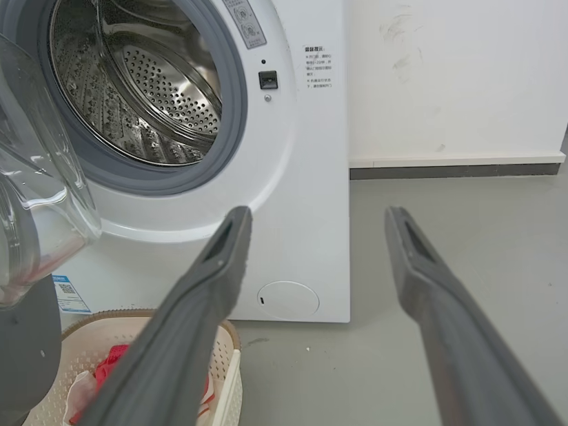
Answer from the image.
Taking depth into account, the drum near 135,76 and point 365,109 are 629 mm apart.
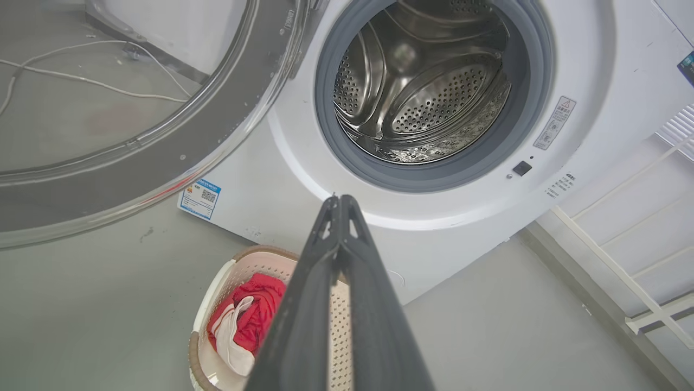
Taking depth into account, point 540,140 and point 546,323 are 1065 mm apart.
